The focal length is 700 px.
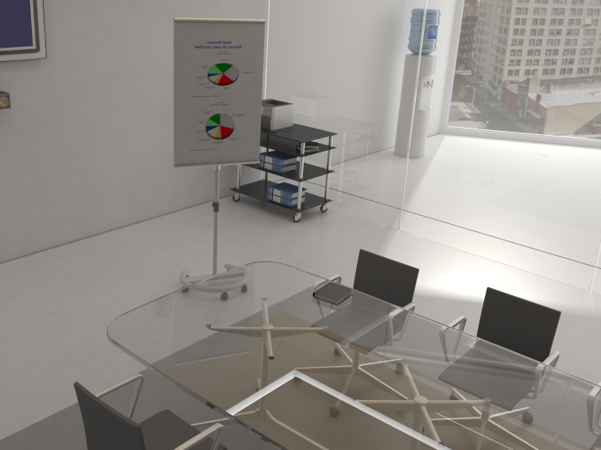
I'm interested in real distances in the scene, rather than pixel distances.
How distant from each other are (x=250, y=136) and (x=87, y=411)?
280 cm

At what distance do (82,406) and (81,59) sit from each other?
12.3 ft

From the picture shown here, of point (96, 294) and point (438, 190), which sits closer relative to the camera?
point (96, 294)

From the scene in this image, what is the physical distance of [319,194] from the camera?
301 inches

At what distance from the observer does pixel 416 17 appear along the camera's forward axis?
642 cm

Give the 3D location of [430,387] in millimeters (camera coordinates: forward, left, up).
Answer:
(3207, -585, -735)

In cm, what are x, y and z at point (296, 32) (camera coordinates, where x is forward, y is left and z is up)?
(732, 4, 200)

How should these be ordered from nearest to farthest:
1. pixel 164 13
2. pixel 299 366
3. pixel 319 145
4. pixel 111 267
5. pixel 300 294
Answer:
pixel 299 366 < pixel 300 294 < pixel 111 267 < pixel 164 13 < pixel 319 145

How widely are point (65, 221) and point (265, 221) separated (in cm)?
197

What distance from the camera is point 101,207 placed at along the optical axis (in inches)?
255

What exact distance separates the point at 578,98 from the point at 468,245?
5.46 feet

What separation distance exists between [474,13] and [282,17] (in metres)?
2.16

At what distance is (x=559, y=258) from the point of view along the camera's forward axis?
6.13 meters

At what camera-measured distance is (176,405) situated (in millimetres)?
4135

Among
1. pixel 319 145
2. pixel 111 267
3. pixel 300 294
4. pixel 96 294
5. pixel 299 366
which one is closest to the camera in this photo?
pixel 299 366

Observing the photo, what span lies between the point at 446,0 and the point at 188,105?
2648mm

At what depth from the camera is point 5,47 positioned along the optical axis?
5275 mm

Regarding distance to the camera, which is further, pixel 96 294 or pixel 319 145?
pixel 319 145

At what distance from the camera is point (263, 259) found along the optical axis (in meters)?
6.23

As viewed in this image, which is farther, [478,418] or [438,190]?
[438,190]

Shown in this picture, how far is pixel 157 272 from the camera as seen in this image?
230 inches

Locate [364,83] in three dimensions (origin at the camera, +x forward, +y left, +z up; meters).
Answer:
(6.94, -0.63, 1.39)

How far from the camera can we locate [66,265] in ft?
19.2
